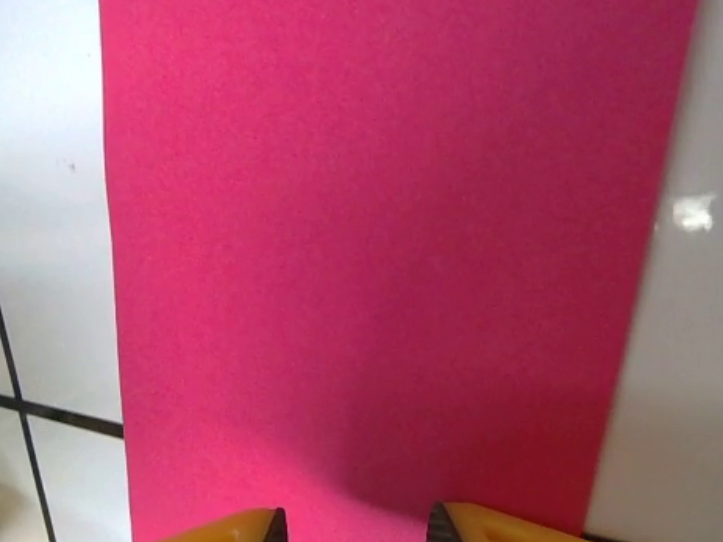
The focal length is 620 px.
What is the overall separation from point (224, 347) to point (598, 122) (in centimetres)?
7.2

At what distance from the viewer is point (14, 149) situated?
135 mm

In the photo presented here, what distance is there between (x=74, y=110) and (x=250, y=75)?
47 millimetres

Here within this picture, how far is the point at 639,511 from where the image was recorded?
7.5cm

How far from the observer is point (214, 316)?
4.32 inches

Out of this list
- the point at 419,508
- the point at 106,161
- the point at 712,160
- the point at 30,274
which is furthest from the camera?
the point at 30,274

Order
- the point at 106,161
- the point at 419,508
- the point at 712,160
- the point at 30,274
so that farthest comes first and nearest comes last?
the point at 30,274
the point at 106,161
the point at 419,508
the point at 712,160

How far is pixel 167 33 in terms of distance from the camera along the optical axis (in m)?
0.103

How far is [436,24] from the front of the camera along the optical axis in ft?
0.255

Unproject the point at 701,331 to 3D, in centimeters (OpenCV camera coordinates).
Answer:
(3.7, 0.7, 6.8)

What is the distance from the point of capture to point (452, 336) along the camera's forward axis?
8.5cm

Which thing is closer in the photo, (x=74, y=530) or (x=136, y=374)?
(x=136, y=374)

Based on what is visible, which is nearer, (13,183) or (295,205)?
(295,205)

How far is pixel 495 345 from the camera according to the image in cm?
8.1

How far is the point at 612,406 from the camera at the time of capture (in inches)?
2.93

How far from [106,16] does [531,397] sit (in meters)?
0.096

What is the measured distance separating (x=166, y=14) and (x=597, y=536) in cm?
10.1

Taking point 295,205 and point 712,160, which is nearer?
point 712,160

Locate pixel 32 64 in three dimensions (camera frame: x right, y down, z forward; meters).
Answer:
(-0.066, -0.041, 0.125)

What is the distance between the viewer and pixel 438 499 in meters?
0.090

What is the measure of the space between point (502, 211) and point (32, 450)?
0.476 ft

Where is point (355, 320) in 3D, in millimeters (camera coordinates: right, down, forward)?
(-1, 8, 93)

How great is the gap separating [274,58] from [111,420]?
0.089 m
